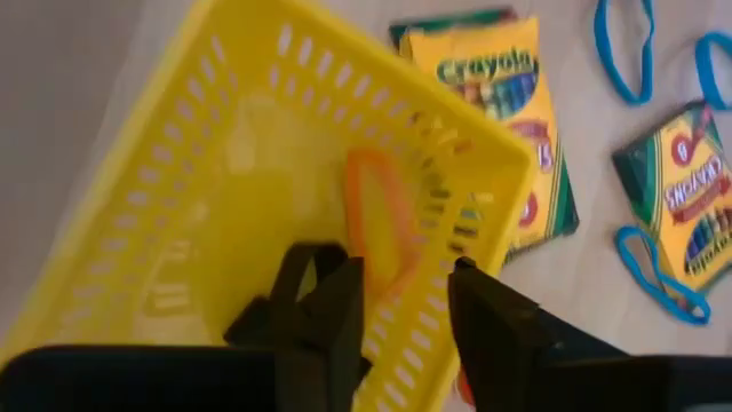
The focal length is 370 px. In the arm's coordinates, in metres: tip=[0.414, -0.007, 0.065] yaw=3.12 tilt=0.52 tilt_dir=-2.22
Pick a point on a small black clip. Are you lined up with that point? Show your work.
Small black clip: at (300, 275)
Going straight down, the gripper lands at: (354, 261)
Offset right in the picture ≈ -0.025 m
Offset up in the picture ≈ -0.003 m
Picture right, in the arm's axes = (cos(yaw), sin(yaw)) = (cos(3.12), sin(3.12)) = (-1.000, 0.022)
Picture up, in the arm's axes = (-sin(yaw), cos(yaw)) = (-0.022, -1.000)
Move = offset right * picture right + offset up * picture up = -0.025 * (-1.000, 0.022) + (-0.003) * (-0.022, -1.000) = (0.025, 0.002) m
New position = tip + move = (0.414, -0.007) + (0.025, 0.002) = (0.439, -0.005) m
Length of the move = sqrt(0.025^2 + 0.002^2) = 0.025 m
Lined up (within 0.02 m)? 0.025 >= 0.02, so no
